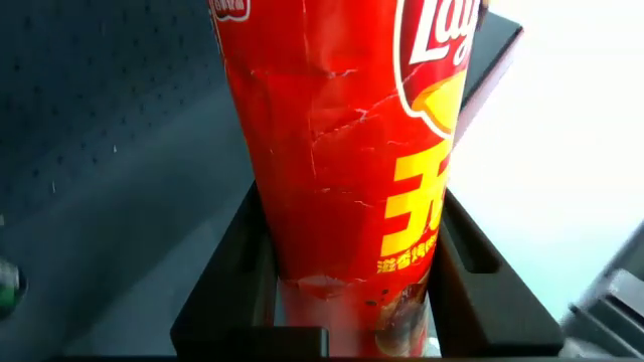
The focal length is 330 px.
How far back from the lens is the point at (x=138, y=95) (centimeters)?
39.9 centimetres
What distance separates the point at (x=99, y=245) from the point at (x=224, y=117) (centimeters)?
21.7 centimetres
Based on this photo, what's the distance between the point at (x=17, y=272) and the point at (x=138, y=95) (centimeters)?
22.0 centimetres
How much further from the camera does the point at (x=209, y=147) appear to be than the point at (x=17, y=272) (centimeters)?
11.7 centimetres
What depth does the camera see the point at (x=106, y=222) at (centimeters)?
35.8 centimetres
